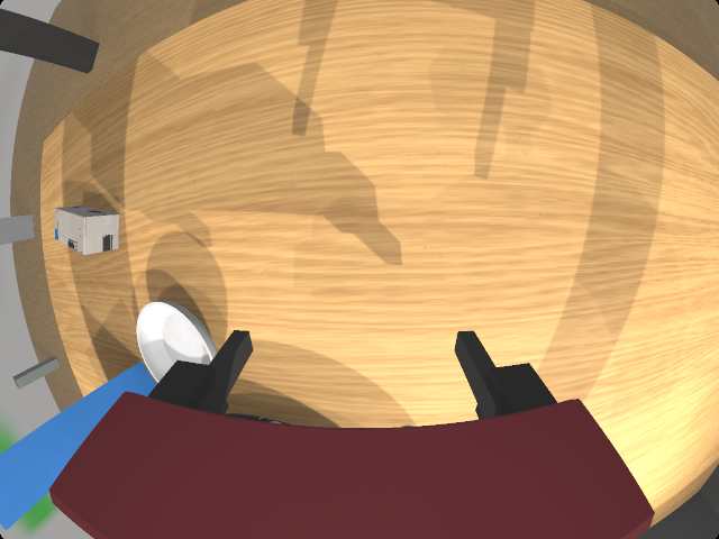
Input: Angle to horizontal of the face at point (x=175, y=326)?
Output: 0°.
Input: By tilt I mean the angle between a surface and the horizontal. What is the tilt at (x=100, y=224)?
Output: 90°.
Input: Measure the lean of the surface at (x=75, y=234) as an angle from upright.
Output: 90°.
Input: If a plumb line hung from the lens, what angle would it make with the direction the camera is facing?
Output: 13°.
